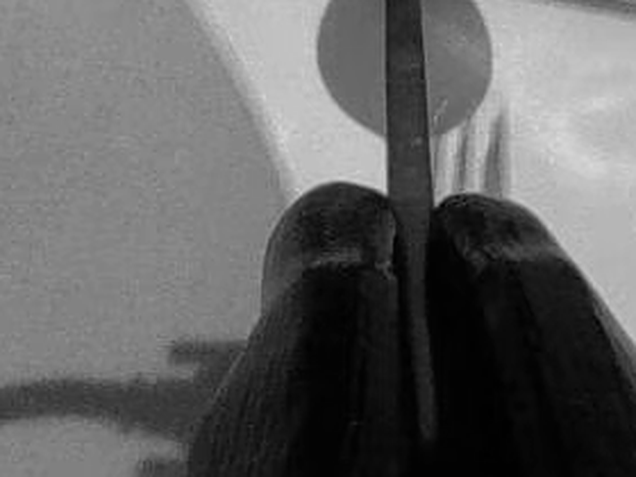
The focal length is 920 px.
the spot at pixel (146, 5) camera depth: 7.5 in
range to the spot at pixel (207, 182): 6.5 in
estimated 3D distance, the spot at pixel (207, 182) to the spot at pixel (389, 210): 2.9 in
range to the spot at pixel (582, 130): 8.2 in
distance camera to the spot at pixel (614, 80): 8.7 in
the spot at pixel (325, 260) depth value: 3.3 in
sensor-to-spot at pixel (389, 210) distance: 3.9 in
